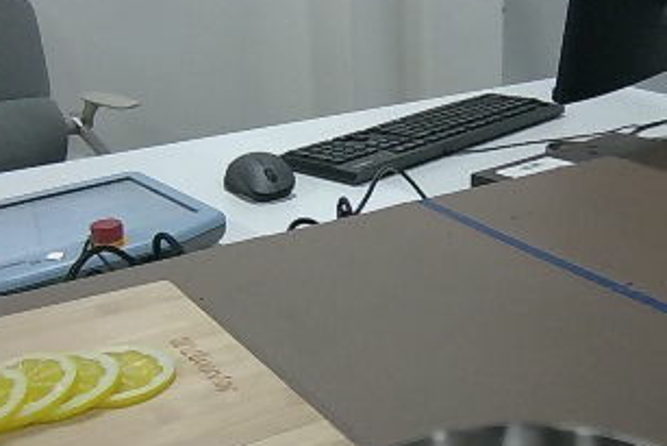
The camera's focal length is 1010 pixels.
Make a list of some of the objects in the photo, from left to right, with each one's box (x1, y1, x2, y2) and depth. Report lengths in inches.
1. yellow lemon slice: [4, 352, 78, 429]; 18.3 in
2. yellow lemon slice: [41, 352, 119, 422]; 18.5 in
3. yellow lemon slice: [102, 346, 176, 407]; 19.1 in
4. black computer mouse: [224, 152, 295, 202]; 45.0 in
5. black keyboard: [282, 94, 563, 185]; 48.4 in

